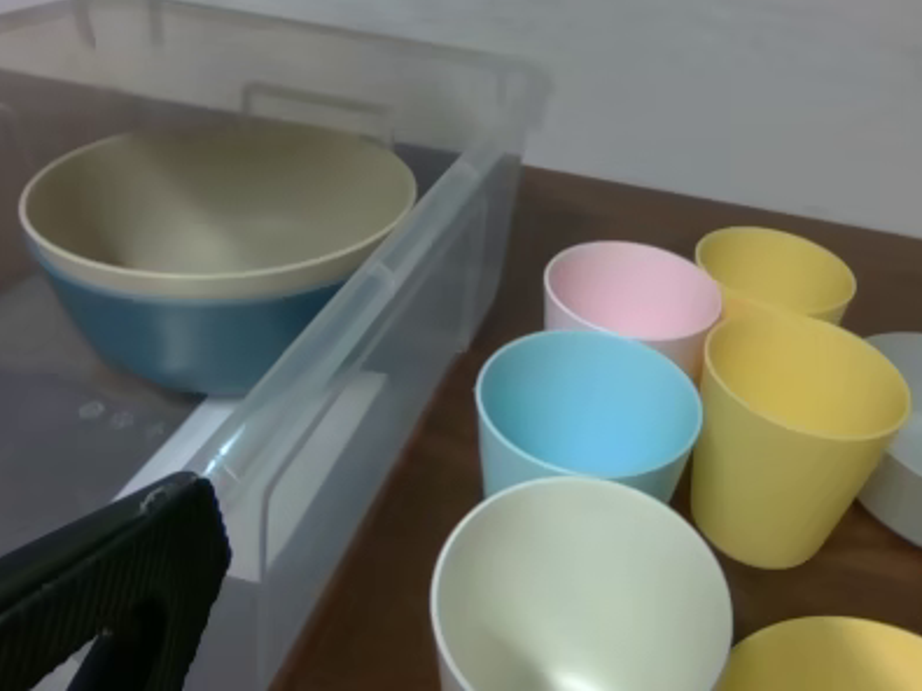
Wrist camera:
(1) In a Ken Burns effect going from the yellow cup at [801, 386] to the light blue cup at [589, 400], does the view drift left or right?
A) left B) right
Solution: A
(2) A cursor meant for the light blue cup at [589, 400] was placed on the yellow cup at [801, 386] by mistake. Which direction, as seen in this photo, corrects it: left or right?
A) left B) right
Solution: A
